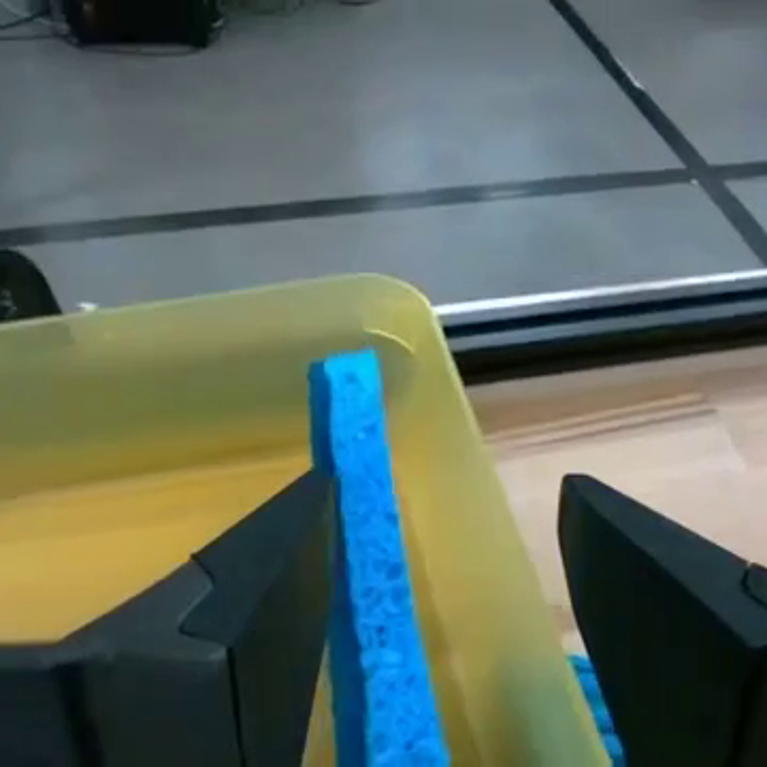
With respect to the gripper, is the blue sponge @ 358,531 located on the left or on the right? I'm going with left.
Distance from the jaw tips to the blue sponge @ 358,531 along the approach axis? Looks like 23 millimetres.
